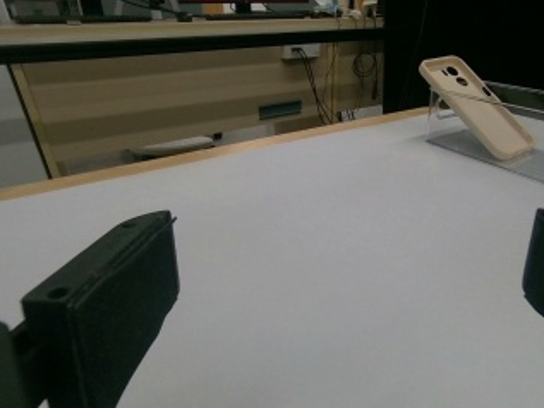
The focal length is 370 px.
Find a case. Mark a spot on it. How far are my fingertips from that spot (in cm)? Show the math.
Where the fingertips would meet: pixel (341, 227), depth ≈ 11.4 cm
Case: pixel (474, 105), depth ≈ 47.3 cm
Ahead = object depth - fingertip depth = 47.3 - 11.4 = 35.9 cm
Right of the fingertips ≈ 20.1 cm
Down from the fingertips ≈ -13.1 cm
Total distance = √(ahead² + right² + down²) = √(35.9² + 20.1² + (-13.1)²) = 43.2 cm
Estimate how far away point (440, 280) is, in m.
0.25
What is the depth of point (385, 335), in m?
0.21
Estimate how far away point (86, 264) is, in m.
0.06
